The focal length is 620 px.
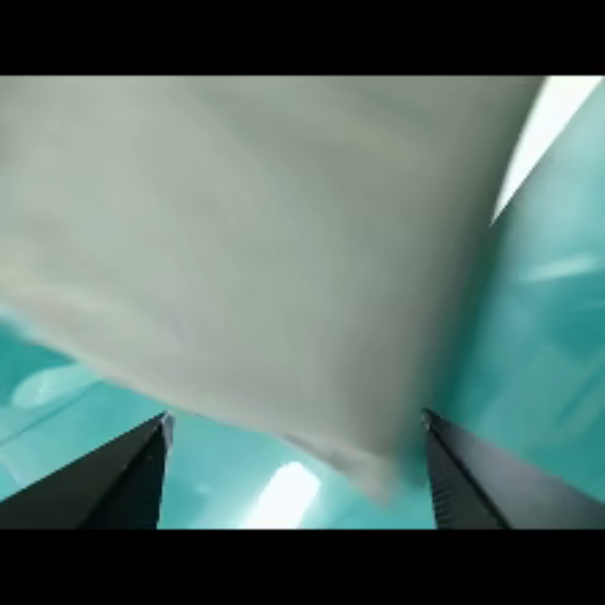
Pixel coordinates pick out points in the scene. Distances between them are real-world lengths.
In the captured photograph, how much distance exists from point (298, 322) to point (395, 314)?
3.7 cm

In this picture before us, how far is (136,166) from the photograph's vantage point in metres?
0.25

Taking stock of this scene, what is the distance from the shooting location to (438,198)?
19.1 cm

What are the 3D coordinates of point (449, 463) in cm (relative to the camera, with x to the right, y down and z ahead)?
(4.3, 2.9, 14.1)

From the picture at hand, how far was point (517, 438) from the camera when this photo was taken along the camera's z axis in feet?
0.66

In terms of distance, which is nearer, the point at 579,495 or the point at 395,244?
the point at 579,495

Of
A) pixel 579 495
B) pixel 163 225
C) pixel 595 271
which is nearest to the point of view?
pixel 579 495

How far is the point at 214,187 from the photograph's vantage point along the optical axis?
231mm

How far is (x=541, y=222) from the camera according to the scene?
0.589 ft

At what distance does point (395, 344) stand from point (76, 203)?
155 mm

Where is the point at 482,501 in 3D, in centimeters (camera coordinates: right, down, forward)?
(4.4, 3.3, 12.5)

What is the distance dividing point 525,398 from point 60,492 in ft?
0.47

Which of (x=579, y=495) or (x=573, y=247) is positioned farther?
(x=573, y=247)

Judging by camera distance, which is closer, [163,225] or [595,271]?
[595,271]

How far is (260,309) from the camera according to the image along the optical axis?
23.3 cm

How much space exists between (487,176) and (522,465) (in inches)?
3.69

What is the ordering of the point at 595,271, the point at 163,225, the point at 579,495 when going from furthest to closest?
the point at 163,225, the point at 595,271, the point at 579,495

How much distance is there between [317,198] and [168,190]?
0.214ft

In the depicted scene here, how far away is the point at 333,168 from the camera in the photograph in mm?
206

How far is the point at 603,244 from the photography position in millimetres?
171

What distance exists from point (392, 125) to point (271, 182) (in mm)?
47

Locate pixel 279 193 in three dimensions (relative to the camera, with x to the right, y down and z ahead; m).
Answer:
(0.006, -0.050, 0.218)

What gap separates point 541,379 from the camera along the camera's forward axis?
0.626 ft
